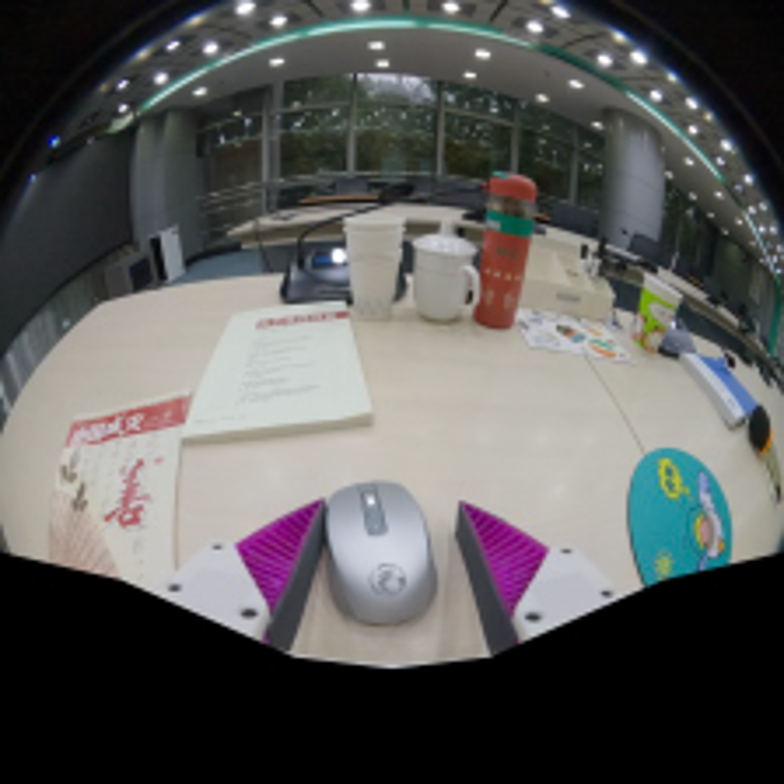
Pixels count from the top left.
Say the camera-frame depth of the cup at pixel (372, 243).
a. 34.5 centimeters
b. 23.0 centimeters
a
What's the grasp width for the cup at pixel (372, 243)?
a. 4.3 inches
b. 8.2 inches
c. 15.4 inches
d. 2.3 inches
d
